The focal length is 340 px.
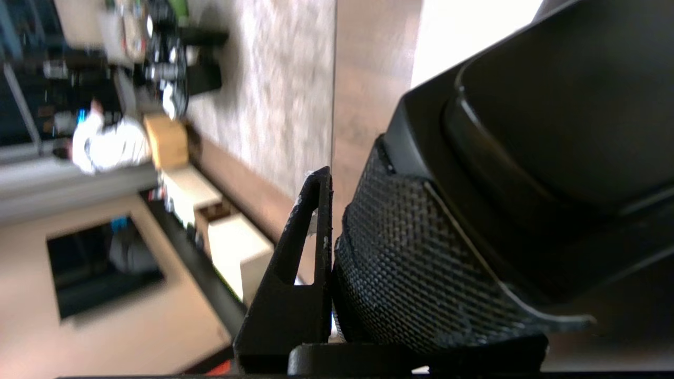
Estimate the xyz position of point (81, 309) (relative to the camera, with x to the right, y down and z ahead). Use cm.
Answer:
(-210.6, 95.5, 275.1)

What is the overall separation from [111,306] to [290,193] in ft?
5.981

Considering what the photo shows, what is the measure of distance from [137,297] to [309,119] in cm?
221.7

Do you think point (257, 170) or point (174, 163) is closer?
point (257, 170)

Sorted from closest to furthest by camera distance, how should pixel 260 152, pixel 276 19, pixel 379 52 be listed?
pixel 379 52 < pixel 276 19 < pixel 260 152

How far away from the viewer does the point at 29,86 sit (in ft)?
13.484

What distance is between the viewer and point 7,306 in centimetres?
273.1

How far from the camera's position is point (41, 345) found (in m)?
2.470

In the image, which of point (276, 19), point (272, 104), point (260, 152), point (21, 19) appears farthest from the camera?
point (21, 19)

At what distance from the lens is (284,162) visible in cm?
249.0

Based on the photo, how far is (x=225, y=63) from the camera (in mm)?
2758

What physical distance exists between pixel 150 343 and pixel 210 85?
209.6 cm

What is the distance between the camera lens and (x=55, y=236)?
3454 mm

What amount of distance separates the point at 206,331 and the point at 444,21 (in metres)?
2.853

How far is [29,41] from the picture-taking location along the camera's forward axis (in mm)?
3582

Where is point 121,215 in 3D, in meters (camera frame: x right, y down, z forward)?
(-2.499, 0.257, 3.879)

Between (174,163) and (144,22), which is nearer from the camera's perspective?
(144,22)

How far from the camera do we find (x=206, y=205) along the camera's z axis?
3322 mm

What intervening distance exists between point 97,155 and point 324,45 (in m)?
2.588

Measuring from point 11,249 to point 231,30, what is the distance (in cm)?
304.2

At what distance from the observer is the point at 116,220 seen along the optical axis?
375.5 cm

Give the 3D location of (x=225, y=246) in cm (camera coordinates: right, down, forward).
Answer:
(-93.7, 44.1, 280.1)

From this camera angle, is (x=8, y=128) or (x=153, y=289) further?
(x=8, y=128)
